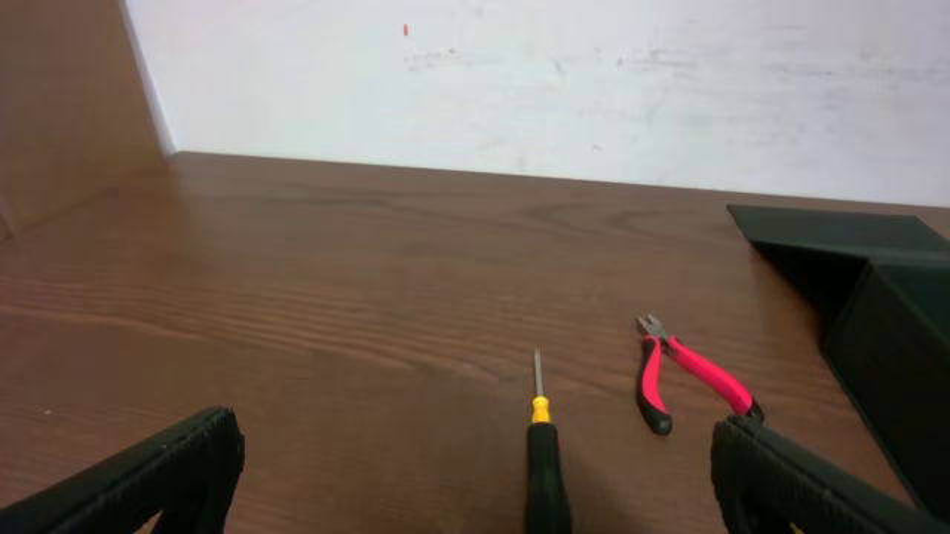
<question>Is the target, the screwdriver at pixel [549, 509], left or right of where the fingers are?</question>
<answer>right</answer>
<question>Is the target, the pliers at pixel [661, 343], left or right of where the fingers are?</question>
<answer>right</answer>
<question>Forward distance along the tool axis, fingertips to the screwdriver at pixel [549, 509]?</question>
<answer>9.4 cm</answer>
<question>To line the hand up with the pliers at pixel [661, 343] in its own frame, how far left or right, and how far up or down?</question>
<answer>right: 13.4 cm, down: 13.3 cm</answer>
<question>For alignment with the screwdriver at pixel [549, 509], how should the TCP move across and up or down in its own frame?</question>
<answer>right: 3.7 cm, down: 14.5 cm</answer>
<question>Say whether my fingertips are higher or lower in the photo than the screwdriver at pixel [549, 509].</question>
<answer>higher</answer>
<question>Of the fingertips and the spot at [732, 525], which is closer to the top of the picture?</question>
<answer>the fingertips</answer>
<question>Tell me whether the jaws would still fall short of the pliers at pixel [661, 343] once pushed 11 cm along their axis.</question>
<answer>yes</answer>
